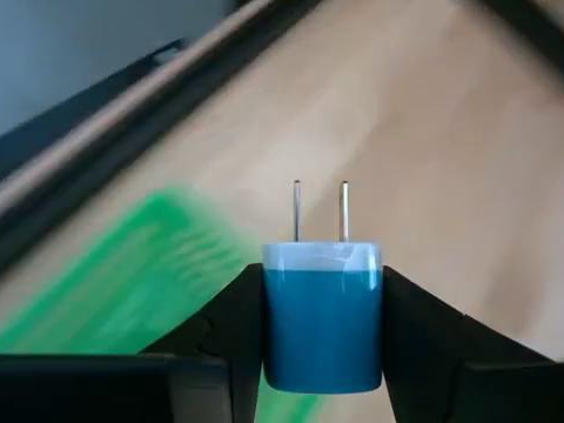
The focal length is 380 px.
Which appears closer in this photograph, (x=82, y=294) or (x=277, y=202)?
(x=82, y=294)

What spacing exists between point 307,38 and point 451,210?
0.177 metres

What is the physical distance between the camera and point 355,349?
0.085 m

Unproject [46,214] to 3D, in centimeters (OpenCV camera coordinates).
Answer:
(-11.6, 0.1, 18.5)

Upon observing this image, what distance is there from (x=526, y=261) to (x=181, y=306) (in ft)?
0.894

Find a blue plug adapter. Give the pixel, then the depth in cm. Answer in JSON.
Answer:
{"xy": [321, 311], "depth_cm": 8.5}

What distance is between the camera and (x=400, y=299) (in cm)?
8.3

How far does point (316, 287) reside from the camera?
0.281ft

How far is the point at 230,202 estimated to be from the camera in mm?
235

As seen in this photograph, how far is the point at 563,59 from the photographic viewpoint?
0.407m

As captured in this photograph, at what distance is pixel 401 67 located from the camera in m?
0.330

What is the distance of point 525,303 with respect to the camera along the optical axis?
0.955ft

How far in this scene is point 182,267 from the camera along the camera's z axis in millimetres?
210

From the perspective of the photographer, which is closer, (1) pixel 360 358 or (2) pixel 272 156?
(1) pixel 360 358

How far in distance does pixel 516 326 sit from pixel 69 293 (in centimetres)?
29.9

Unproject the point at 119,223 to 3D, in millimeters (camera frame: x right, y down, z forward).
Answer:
(-89, 7, 207)

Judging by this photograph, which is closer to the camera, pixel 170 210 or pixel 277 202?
pixel 170 210

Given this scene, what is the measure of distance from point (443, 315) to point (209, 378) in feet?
0.158
